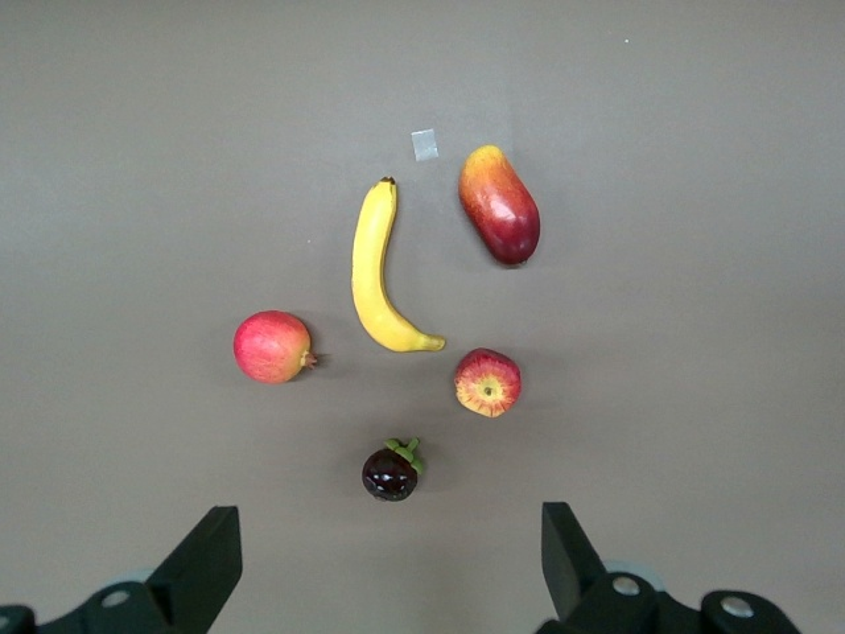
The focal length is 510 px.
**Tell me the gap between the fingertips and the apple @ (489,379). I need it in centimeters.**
35.8 cm

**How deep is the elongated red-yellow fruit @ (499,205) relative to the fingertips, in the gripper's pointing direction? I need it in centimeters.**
34.0 cm

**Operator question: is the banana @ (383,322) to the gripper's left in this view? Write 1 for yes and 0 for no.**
1

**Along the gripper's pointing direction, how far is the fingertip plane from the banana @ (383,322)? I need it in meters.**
0.376 m

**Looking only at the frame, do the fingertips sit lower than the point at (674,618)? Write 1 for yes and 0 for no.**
0

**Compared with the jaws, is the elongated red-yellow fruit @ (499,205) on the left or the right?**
right

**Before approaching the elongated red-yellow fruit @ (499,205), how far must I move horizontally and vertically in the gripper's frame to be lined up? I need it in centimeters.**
8.0 cm right / 14.5 cm up

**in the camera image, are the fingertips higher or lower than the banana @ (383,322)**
lower

